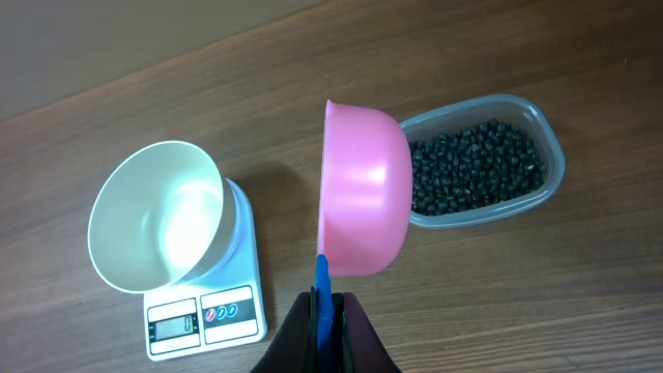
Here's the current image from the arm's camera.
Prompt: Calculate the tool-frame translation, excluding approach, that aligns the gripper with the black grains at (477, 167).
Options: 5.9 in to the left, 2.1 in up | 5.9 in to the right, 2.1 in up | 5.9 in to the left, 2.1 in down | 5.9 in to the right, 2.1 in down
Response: 5.9 in to the right, 2.1 in down

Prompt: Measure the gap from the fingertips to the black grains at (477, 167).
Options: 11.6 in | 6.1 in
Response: 11.6 in

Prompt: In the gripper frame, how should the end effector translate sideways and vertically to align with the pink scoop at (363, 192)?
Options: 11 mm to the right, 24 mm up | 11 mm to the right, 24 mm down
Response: 11 mm to the right, 24 mm up

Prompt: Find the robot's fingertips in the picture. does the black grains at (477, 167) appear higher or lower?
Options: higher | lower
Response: higher

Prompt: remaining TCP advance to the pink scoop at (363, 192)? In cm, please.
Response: 2.6 cm

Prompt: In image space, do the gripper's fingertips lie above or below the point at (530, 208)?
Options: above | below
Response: below

